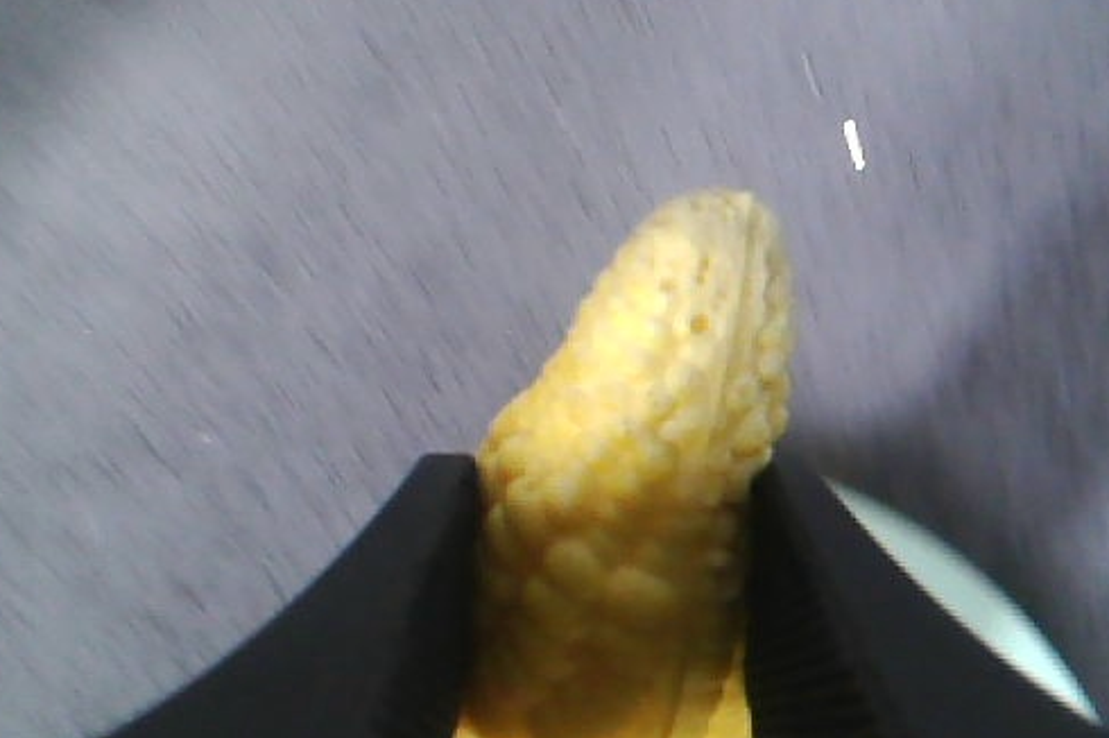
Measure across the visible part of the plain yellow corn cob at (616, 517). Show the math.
Real size ~ 2.5 cm
Edge pixels: (486, 502), (742, 532)
Size in the image = sqrt((742 - 486)**2 + (532 - 502)**2) = 258 px
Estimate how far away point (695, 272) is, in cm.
11.3
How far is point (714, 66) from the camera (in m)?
0.32
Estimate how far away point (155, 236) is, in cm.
34.1
